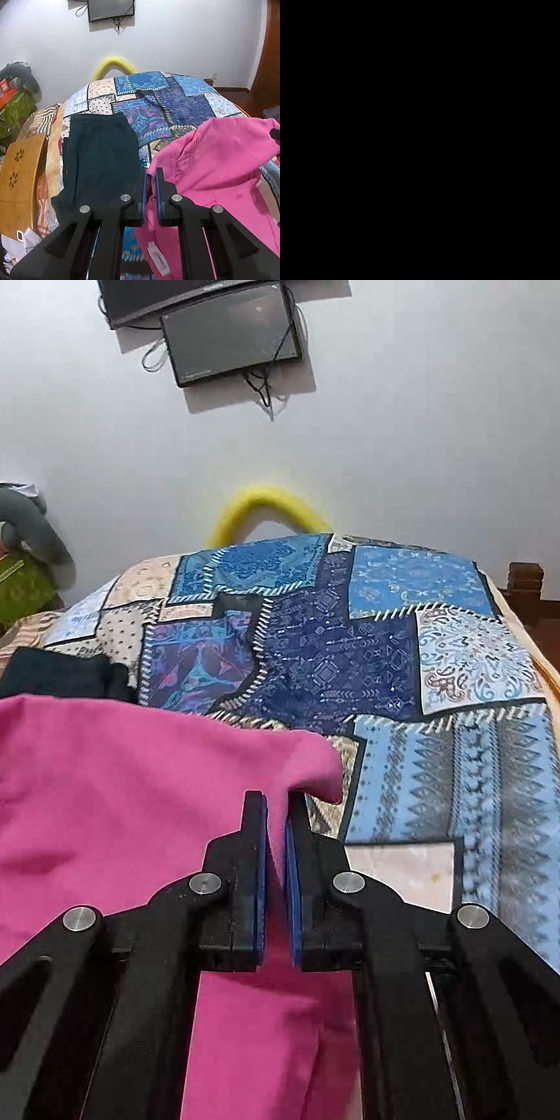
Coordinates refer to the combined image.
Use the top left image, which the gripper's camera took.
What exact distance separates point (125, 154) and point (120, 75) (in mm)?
1144

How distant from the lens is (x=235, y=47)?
1057 millimetres

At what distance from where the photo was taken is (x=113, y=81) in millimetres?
583

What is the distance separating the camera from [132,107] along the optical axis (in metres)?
0.526

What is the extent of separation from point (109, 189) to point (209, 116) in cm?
43.3

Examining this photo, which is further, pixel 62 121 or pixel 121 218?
pixel 62 121

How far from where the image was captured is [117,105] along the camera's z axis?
1.721 ft

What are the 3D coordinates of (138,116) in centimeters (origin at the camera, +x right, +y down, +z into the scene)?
(-0.8, -9.4, 51.5)

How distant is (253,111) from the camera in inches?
50.49

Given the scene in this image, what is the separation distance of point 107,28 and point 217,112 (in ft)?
3.729

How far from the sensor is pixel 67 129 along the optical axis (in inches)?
17.93

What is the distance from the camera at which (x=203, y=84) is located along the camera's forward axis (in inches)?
22.15

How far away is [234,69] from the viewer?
133.3 centimetres

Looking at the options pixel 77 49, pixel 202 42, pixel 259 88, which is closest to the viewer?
pixel 77 49

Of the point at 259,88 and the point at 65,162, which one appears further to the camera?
the point at 259,88

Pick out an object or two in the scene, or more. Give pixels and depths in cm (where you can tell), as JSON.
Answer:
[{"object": "patchwork bed", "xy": [172, 103], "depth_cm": 51.9}, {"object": "wooden board", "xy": [18, 181]}, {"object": "cluttered green bag", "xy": [10, 114]}]

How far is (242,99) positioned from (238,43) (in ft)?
2.820

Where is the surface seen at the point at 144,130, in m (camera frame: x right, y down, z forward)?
(0.014, -0.031, 0.431)
